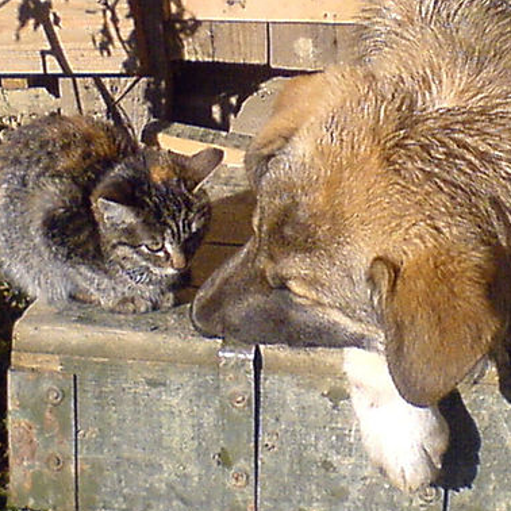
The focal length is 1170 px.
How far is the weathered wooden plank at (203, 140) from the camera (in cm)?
465.2
